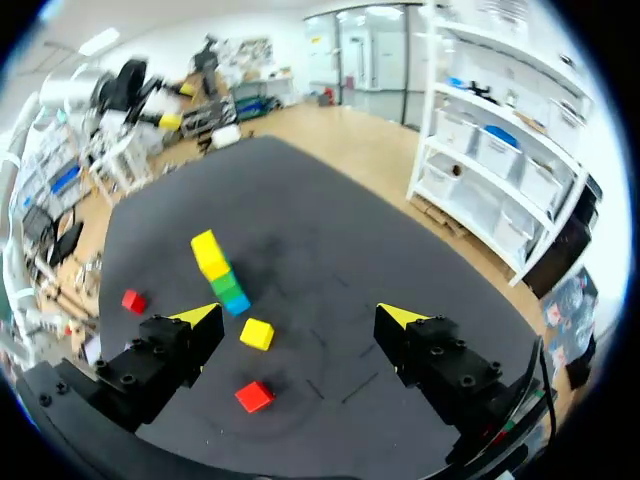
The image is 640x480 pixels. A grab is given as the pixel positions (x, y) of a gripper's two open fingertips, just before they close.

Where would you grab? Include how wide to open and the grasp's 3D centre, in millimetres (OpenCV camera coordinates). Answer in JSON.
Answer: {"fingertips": [[201, 278], [234, 259]], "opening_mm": 56, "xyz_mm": [-122, 49, 271]}

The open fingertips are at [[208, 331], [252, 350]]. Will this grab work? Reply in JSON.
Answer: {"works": false, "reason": "finger_hits_object"}

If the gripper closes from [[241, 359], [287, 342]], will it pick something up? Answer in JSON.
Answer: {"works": false, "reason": "slips"}

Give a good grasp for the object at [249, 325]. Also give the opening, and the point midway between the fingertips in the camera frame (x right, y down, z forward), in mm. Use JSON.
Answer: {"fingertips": [[237, 343], [282, 329]], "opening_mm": 66, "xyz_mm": [-62, 138, 252]}

